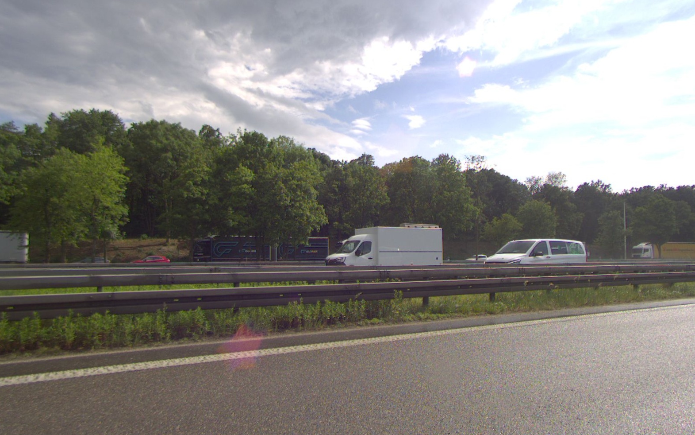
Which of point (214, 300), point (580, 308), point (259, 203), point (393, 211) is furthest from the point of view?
point (393, 211)

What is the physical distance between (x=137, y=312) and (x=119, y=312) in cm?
23

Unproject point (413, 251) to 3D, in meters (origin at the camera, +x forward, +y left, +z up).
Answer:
(24.68, -3.73, -1.85)

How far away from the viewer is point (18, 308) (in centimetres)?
545

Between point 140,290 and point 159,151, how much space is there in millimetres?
59781

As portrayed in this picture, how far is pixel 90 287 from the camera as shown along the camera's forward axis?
651 cm

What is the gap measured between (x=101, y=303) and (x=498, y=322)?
21.2ft

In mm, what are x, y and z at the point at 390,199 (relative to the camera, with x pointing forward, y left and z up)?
(51171, -5030, 2004)

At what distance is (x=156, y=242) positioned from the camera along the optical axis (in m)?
64.6

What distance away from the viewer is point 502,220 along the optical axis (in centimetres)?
4931

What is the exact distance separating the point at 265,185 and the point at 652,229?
6312 centimetres

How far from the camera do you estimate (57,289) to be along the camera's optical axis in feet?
21.6

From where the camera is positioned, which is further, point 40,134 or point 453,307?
point 40,134

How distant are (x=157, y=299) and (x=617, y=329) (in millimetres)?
7572

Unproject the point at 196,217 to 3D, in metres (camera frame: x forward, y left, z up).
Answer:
(36.06, 12.62, -0.04)

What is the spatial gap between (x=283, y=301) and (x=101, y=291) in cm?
268

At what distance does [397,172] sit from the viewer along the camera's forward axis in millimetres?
50016

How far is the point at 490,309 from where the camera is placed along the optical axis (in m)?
9.07

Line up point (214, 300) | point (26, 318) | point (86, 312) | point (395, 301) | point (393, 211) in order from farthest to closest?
point (393, 211) > point (395, 301) > point (214, 300) > point (86, 312) > point (26, 318)

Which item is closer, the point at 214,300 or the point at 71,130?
the point at 214,300

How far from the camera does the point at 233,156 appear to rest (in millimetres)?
38333

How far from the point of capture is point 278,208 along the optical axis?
120ft

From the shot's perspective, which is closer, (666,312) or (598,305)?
(666,312)
